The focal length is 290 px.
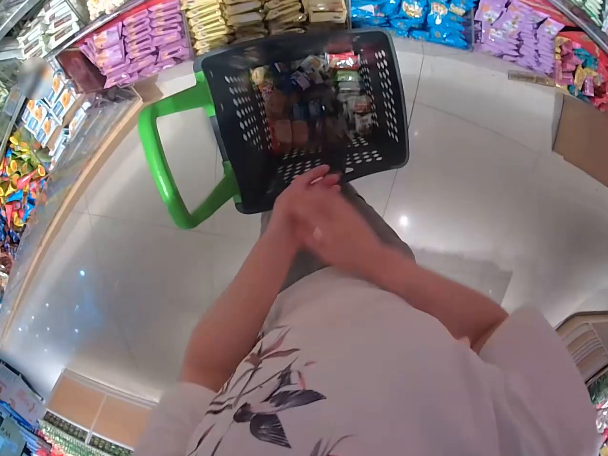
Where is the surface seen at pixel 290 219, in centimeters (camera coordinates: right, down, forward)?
(-1.8, -1.1, 39.2)

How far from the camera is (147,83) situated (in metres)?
0.960

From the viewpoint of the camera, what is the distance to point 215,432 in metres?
0.167

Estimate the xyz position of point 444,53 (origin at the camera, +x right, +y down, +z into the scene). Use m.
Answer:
(0.585, -0.718, 0.947)

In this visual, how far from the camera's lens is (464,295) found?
354 millimetres

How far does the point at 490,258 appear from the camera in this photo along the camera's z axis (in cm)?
158.4

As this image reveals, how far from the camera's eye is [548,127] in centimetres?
102.8

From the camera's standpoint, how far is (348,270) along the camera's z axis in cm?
39.1

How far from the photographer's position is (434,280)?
36.3 cm

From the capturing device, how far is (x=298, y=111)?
90.7cm

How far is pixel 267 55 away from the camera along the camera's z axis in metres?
0.733
